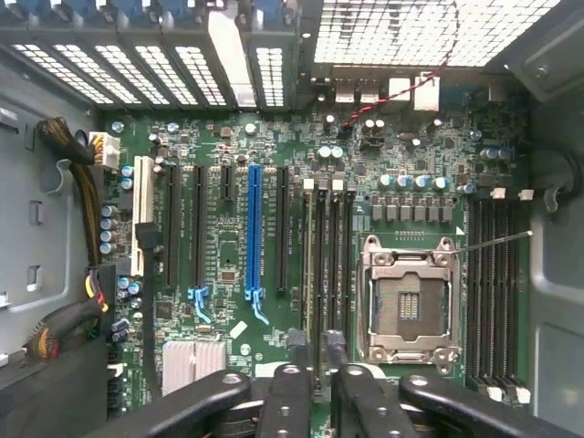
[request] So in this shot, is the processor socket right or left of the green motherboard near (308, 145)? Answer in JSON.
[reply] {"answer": "right"}
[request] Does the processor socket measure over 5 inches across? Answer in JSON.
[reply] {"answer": false}
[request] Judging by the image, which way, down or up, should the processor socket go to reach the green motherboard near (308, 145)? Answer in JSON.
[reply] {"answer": "up"}
